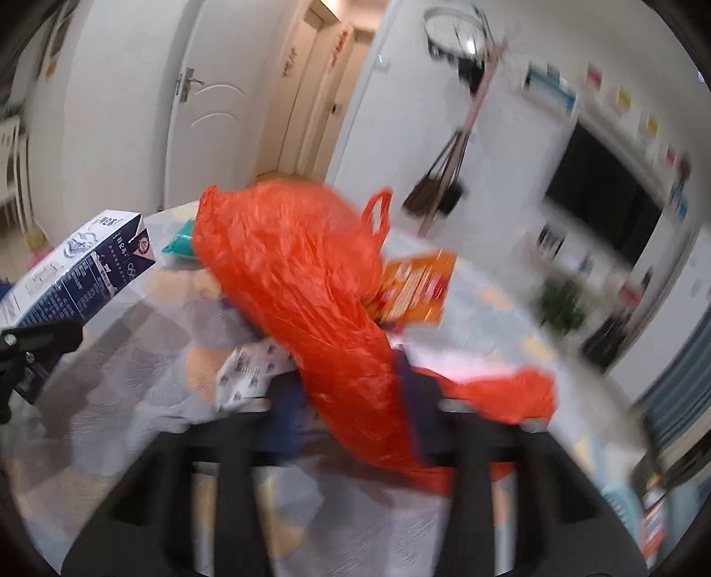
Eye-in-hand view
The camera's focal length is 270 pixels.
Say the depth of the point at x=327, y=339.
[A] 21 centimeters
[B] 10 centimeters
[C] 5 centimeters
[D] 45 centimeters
B
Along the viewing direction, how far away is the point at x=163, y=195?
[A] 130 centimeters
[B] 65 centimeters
A
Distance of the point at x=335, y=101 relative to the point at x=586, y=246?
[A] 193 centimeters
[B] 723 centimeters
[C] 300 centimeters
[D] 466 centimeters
C
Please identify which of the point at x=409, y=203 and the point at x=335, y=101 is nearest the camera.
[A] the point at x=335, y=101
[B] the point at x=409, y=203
B
